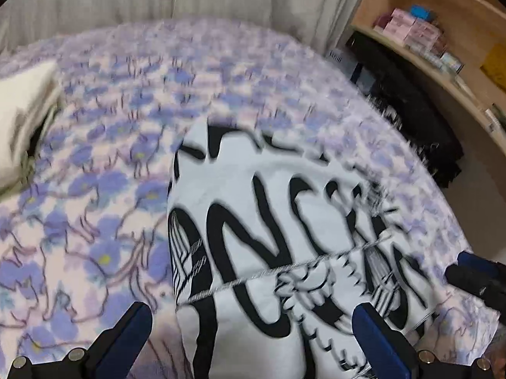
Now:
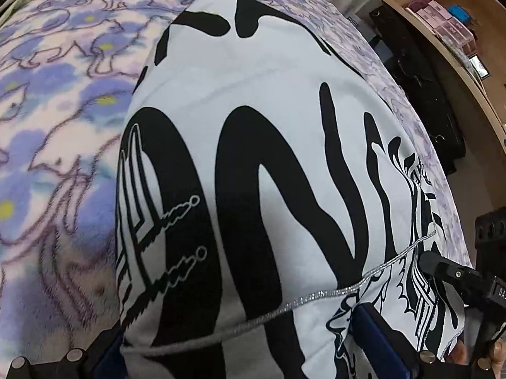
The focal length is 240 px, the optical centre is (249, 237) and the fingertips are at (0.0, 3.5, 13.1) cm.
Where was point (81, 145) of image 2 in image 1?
[143, 223]
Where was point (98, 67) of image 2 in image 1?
[140, 172]
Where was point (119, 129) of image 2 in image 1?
[163, 213]
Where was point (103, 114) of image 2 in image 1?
[152, 204]
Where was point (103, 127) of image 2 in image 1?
[153, 212]
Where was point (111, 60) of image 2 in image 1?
[146, 166]
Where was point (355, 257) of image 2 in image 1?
[277, 256]
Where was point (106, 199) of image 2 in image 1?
[163, 250]
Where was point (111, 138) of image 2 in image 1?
[159, 218]
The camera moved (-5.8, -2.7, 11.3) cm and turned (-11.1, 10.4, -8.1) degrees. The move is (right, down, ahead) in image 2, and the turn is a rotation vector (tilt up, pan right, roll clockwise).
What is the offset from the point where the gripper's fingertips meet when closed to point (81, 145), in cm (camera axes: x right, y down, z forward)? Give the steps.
In image 1: (143, 223)
Lens distortion: too large to triangulate
Depth by eye ≈ 11.1 cm
Right of the camera ≈ -10.2 cm
Down from the camera ≈ -5.6 cm
Offset = (right, down, depth) - fingertips = (-10.2, -5.6, 11.1) - (0.0, 3.5, 13.1) = (-10.2, -9.1, -2.0) cm
If I closed now, would that point be between the fingertips? no
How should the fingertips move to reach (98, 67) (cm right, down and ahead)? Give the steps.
In image 1: (140, 172)
Lens distortion: too large to triangulate
Depth by eye ≈ 12.4 cm
Right of the camera ≈ -12.0 cm
Down from the camera ≈ -13.6 cm
Offset = (right, down, depth) - fingertips = (-12.0, -13.6, 12.4) - (0.0, 3.5, 13.1) = (-12.0, -17.1, -0.7) cm
If I closed now, would that point be between the fingertips? no
